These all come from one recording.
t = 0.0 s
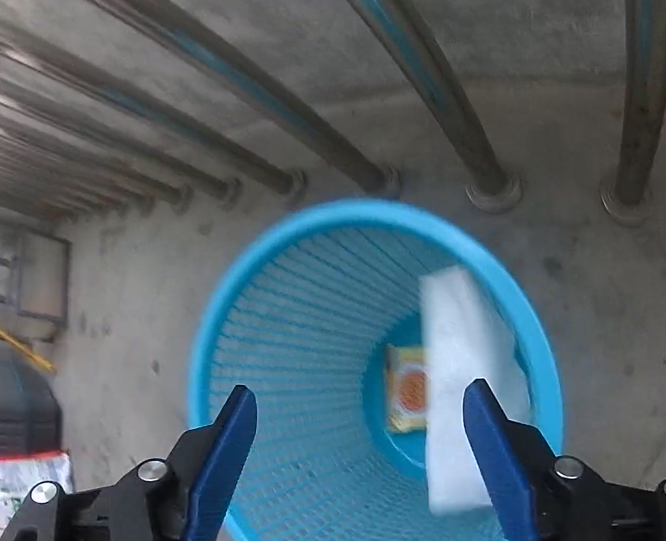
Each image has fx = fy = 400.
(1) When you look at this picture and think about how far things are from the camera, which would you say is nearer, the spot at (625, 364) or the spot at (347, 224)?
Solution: The spot at (347, 224), it seems.
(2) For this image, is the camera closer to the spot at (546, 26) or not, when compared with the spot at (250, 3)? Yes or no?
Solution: Yes
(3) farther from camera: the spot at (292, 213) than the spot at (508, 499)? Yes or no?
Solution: Yes
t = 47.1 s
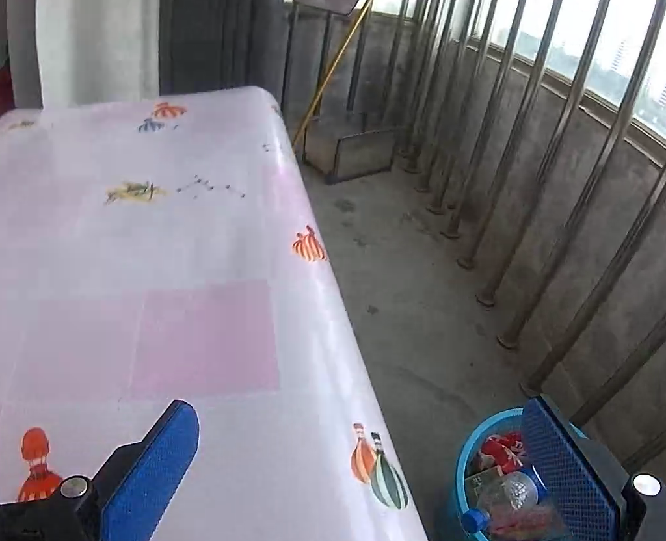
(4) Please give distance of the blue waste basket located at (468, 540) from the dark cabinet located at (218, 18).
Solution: About 50.2 inches, straight-line.
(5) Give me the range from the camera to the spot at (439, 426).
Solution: Around 29.0 inches.
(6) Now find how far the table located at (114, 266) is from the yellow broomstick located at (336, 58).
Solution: It comes to 51.0 inches.
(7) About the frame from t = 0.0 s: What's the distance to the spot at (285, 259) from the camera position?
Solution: It's roughly 10.2 inches from the lens.
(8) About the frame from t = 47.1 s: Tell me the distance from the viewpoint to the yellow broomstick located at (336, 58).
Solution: About 51.9 inches from the camera.
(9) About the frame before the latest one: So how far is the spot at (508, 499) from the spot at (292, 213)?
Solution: Roughly 20.3 inches in a straight line.
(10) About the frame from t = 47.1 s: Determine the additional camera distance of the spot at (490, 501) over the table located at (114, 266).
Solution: Roughly 4.8 inches farther from the camera.
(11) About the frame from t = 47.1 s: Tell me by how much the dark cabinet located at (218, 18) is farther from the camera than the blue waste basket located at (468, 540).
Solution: 20.0 inches more distance.
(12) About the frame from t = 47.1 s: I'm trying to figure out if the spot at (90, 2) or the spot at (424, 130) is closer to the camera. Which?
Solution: Going with the spot at (90, 2).
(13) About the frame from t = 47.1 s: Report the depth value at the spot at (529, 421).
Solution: Maybe 3.8 inches.
